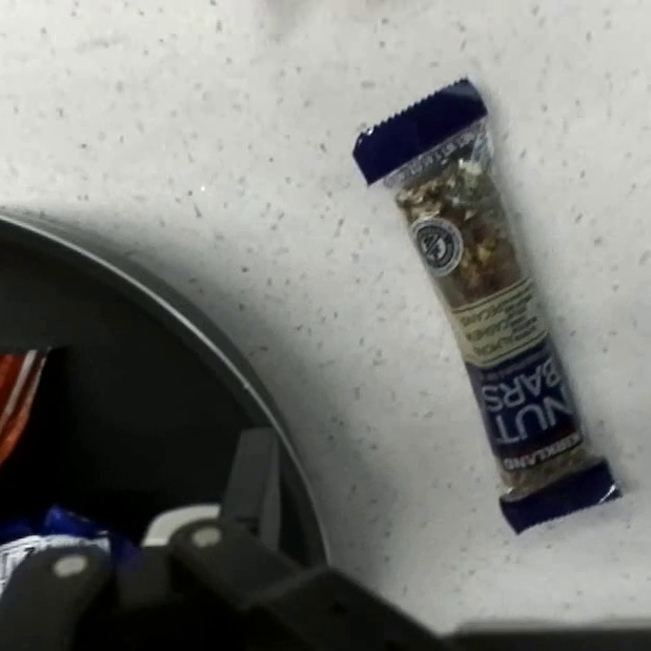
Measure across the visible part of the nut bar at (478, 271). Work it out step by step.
Actual span ≈ 16.5 cm
Opposite edges: (409, 106), (578, 510)
Span in pixels = √((578 - 409)² + (510 - 106)²) = 438 px
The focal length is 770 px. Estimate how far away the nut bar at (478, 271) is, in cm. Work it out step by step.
Distance from the camera = focal length × actual span / span in pixels = 770 × 16.5 / 438 = 29.0 cm
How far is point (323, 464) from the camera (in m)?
0.310
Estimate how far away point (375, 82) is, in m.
0.262
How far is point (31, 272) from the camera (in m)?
0.281
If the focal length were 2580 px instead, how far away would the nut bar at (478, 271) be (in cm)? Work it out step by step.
Distance from the camera = focal length × actual span / span in pixels = 2580 × 16.5 / 438 = 97.2 cm
